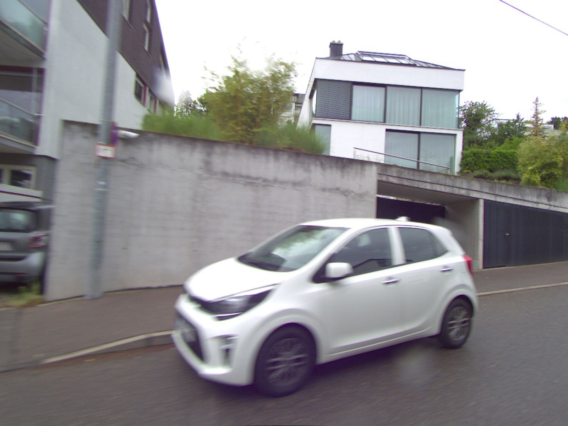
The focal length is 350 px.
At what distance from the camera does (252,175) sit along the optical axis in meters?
7.45

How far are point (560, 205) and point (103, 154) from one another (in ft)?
53.6

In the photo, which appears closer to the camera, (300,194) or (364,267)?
(364,267)

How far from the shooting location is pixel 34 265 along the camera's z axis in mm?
5785

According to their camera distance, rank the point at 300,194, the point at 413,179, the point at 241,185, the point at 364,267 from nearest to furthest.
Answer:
the point at 364,267 → the point at 241,185 → the point at 300,194 → the point at 413,179

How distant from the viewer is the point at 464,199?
12.2m

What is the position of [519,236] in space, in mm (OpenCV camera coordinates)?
(8574, 822, 12777)

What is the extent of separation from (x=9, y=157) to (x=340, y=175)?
9.37 m

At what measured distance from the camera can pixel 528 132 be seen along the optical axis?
17646 millimetres

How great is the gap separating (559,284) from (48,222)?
1149cm

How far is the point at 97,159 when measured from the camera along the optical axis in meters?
5.64

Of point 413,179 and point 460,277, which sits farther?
point 413,179

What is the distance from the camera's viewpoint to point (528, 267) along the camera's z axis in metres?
11.9

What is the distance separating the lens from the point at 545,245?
13422 mm

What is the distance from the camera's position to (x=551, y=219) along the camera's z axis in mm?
13861

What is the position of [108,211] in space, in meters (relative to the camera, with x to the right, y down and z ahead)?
(-3.04, -0.03, 6.03)

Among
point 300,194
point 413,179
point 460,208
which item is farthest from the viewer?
point 460,208

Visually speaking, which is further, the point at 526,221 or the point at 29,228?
the point at 526,221

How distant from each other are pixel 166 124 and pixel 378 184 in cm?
592

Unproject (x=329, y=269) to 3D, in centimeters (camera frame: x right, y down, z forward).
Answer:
(42, 49, 320)

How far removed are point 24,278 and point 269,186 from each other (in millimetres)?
4700

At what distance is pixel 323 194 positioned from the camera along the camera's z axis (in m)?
8.50

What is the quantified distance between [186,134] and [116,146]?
185cm
